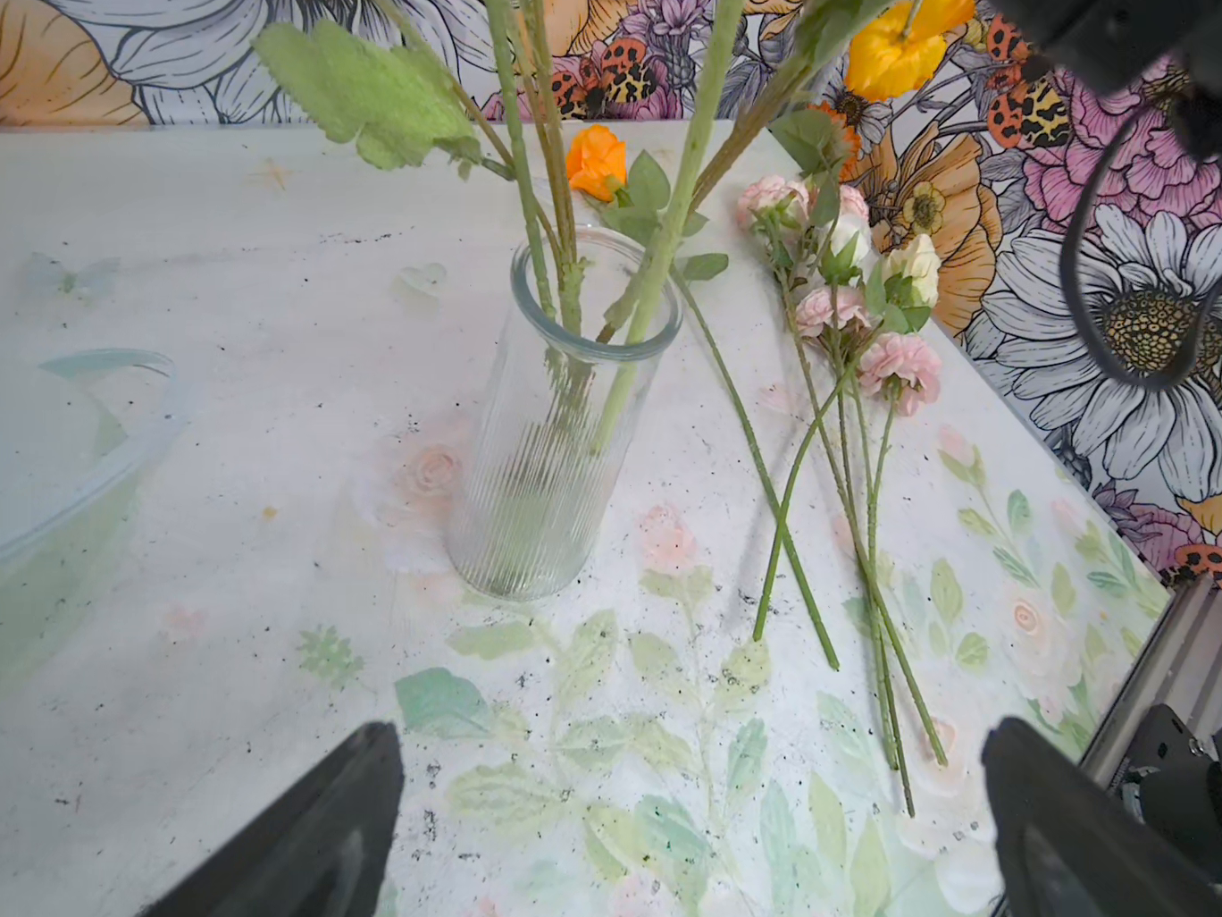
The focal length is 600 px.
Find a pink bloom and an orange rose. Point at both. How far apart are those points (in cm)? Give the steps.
Pink bloom: at (899, 358), depth ≈ 54.4 cm
Orange rose: at (595, 154), depth ≈ 55.4 cm
Gap across the image ≈ 32.8 cm
Depth gap = 55.4 - 54.4 = 1.0 cm
Straight-line distance = sqrt(gap across the image^2 + depth gap^2) = sqrt(32.8^2 + 1.0^2) = 32.8 cm
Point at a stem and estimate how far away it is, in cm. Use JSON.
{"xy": [761, 470], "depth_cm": 47.7}
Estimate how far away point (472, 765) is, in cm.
30.1
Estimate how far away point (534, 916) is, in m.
0.278
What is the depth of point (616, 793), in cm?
31.8
